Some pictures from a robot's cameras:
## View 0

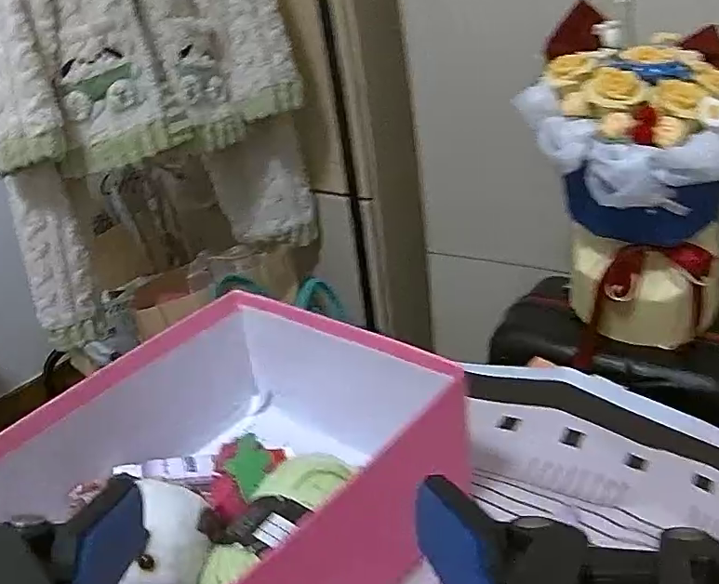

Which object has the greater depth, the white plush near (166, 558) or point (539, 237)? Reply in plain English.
Point (539, 237), by depth.
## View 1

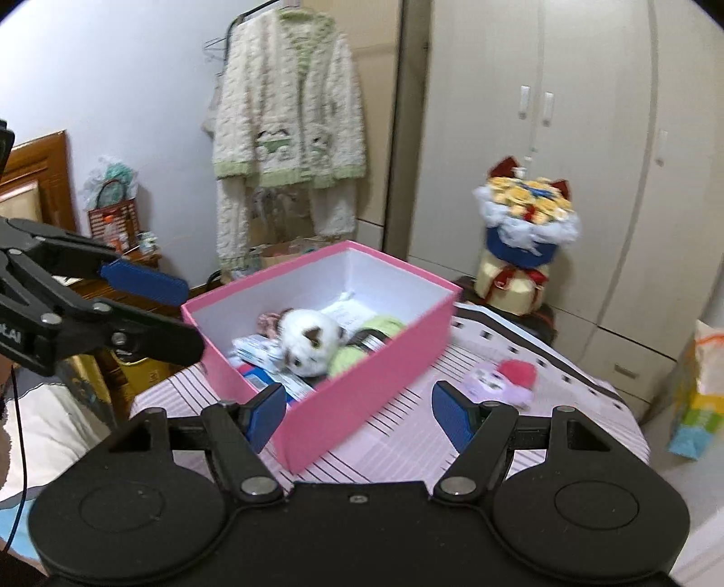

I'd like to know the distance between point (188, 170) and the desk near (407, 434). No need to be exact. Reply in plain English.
Looks like 153 cm.
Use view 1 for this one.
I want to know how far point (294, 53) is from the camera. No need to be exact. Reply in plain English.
About 84 cm.
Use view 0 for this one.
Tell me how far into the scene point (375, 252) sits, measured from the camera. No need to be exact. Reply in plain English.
Point (375, 252) sits about 138 cm away.
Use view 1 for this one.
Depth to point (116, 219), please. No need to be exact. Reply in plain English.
Close to 102 cm.
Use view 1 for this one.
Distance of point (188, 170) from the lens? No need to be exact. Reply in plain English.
Close to 134 cm.
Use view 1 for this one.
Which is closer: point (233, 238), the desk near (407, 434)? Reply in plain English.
It looks like the desk near (407, 434) is nearer.
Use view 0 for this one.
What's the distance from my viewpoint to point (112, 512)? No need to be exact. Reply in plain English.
11 cm from the camera.
